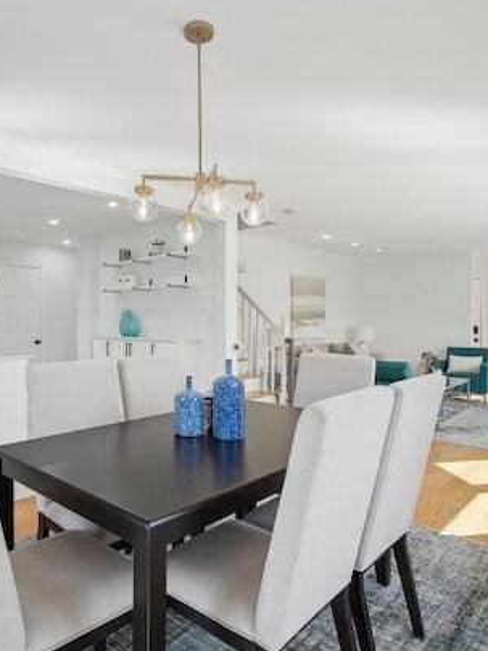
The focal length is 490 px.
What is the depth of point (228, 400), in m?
1.944
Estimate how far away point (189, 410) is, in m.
1.985
